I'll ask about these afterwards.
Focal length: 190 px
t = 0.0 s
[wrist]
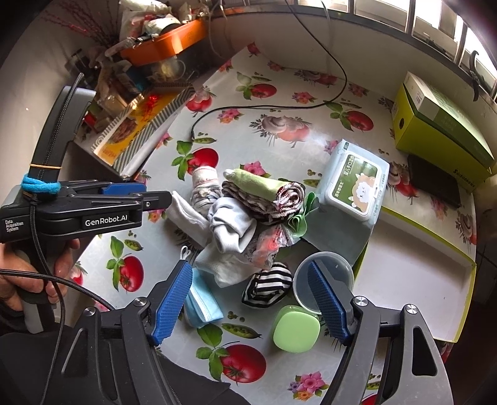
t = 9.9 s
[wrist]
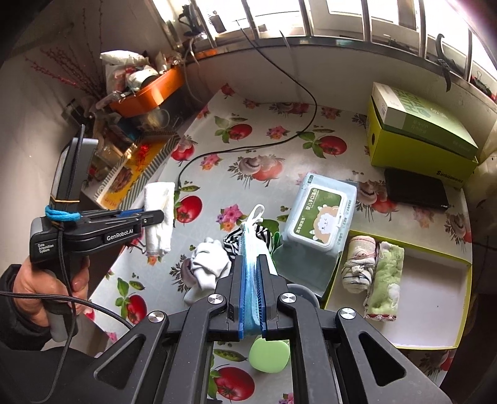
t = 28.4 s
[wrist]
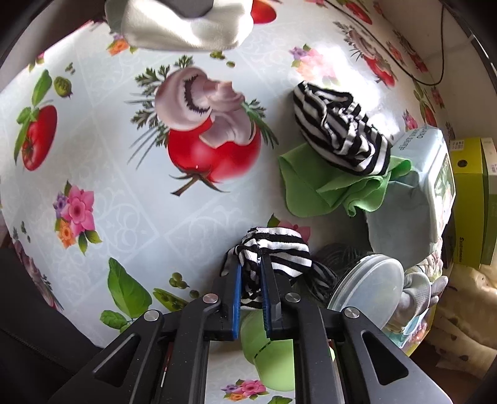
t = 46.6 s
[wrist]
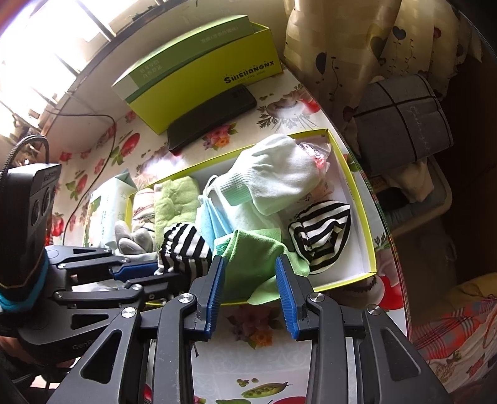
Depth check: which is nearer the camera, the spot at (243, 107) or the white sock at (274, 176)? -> the white sock at (274, 176)
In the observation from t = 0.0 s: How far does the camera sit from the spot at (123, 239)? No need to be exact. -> 13 inches
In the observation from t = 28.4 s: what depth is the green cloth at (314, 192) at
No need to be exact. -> 5 inches
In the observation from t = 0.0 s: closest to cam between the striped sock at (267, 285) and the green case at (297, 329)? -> the green case
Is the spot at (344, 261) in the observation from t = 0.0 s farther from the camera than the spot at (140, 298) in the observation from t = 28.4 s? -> yes
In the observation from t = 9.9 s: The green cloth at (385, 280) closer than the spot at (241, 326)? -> no
